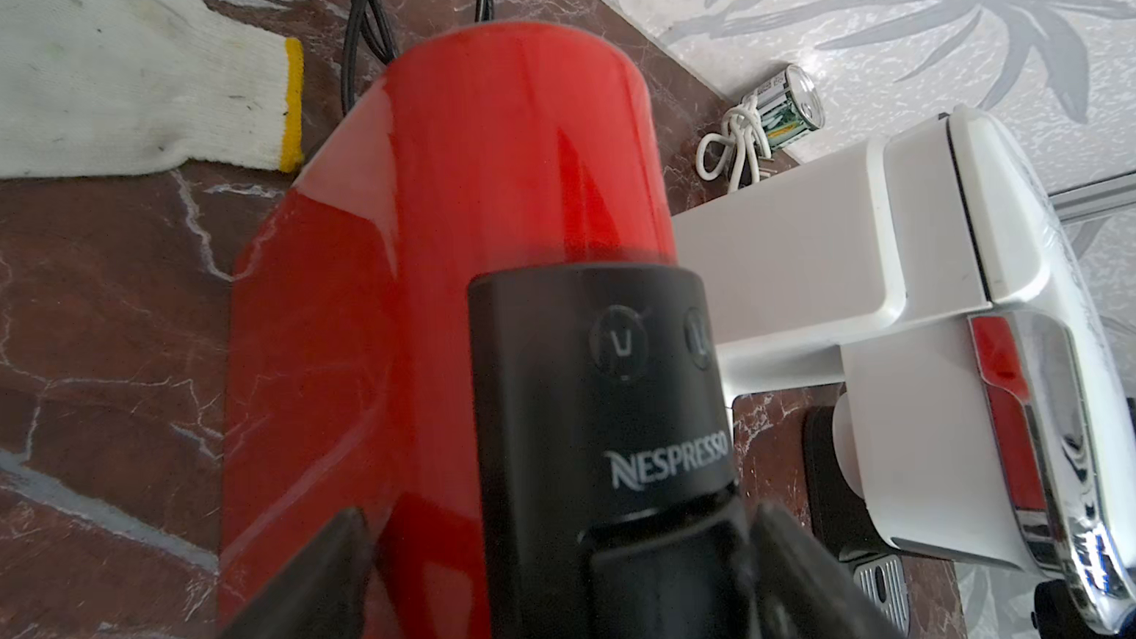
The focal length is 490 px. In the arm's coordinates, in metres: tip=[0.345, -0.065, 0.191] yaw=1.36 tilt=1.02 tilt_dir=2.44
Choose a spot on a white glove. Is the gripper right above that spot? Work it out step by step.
White glove: pixel (48, 65)
Going straight down, the gripper lands at: (559, 530)
Gap right in the image: about -0.134 m
Gap up in the image: about 0.153 m
Image right, in the arm's axes = (cos(yaw), sin(yaw)) = (cos(1.36), sin(1.36)) = (0.209, 0.978)
Image up, in the arm's axes = (-sin(yaw), cos(yaw)) = (-0.978, 0.209)
Move = gap right * image right + gap up * image up = -0.134 * (0.209, 0.978) + 0.153 * (-0.978, 0.209) = (-0.178, -0.099) m
Goal = tip + move = (0.345, -0.065) + (-0.178, -0.099) = (0.167, -0.164) m
Length of the move = sqrt((-0.178)^2 + (-0.099)^2) = 0.204 m
Lined up (within 0.02 m)? 0.204 >= 0.02, so no
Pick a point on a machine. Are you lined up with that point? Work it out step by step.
Machine: pixel (507, 134)
Going straight down, the gripper lands at: (559, 530)
Gap right in the image: about -0.026 m
Gap up in the image: about 0.064 m
Image right, in the arm's axes = (cos(yaw), sin(yaw)) = (cos(1.36), sin(1.36)) = (0.209, 0.978)
Image up, in the arm's axes = (-sin(yaw), cos(yaw)) = (-0.978, 0.209)
Move = gap right * image right + gap up * image up = -0.026 * (0.209, 0.978) + 0.064 * (-0.978, 0.209) = (-0.068, -0.012) m
Goal = tip + move = (0.345, -0.065) + (-0.068, -0.012) = (0.277, -0.077) m
Length of the move = sqrt((-0.068)^2 + (-0.012)^2) = 0.069 m
Lined up (within 0.02 m)? 0.069 >= 0.02, so no
